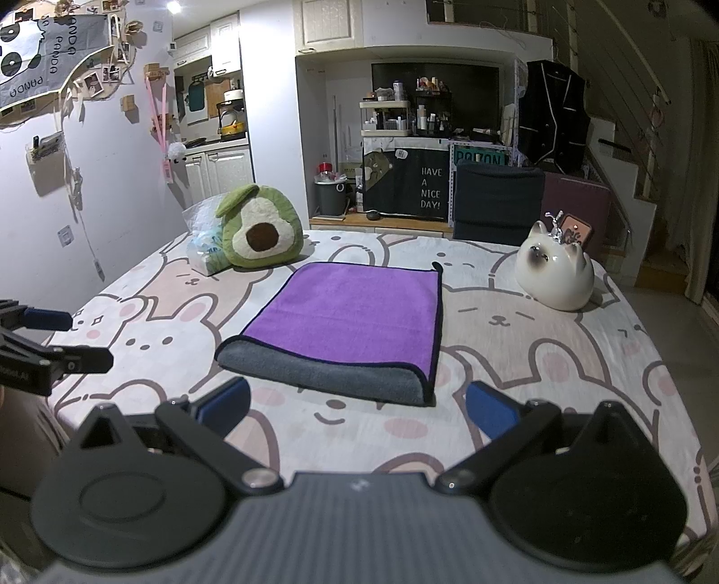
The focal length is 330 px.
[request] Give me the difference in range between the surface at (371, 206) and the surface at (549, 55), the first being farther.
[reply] Approx. 103.8 centimeters
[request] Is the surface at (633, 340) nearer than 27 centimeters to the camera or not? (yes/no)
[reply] No
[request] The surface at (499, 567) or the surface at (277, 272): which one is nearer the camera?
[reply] The surface at (499, 567)
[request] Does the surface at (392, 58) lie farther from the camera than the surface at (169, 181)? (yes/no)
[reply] Yes
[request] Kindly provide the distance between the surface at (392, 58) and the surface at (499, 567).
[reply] Approx. 267.2 centimeters
